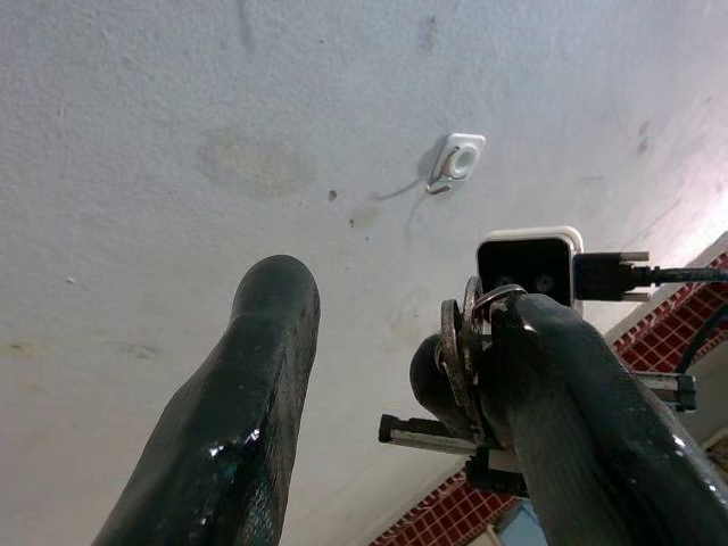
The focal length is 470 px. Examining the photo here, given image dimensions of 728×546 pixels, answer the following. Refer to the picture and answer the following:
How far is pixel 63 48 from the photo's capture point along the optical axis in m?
0.211

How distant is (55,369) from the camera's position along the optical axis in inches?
12.79

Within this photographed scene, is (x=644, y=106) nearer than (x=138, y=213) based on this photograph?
No

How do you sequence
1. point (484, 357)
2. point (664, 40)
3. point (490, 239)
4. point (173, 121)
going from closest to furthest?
1. point (484, 357)
2. point (490, 239)
3. point (173, 121)
4. point (664, 40)

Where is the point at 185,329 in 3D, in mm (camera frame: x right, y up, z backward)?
(-147, -46, -371)

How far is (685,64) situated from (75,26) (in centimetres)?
58.9

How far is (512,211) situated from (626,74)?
0.180m

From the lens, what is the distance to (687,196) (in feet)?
2.536

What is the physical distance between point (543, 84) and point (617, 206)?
325 millimetres

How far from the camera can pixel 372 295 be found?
19.21 inches

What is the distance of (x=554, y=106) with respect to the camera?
46.6 cm

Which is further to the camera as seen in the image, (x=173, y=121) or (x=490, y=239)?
(x=173, y=121)

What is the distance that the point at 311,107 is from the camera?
0.995ft

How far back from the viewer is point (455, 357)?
0.301 ft

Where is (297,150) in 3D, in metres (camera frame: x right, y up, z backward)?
(-0.050, 0.084, -0.320)

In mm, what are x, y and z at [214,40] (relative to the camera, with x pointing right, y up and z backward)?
(-82, 123, -245)

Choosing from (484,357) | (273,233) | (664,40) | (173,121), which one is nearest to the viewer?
(484,357)

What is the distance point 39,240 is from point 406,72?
10.13 inches

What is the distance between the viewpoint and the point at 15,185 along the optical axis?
0.775ft

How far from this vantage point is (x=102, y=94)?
232 mm

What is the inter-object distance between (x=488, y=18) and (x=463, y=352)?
1.085 ft

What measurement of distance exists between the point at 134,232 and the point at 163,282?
50mm
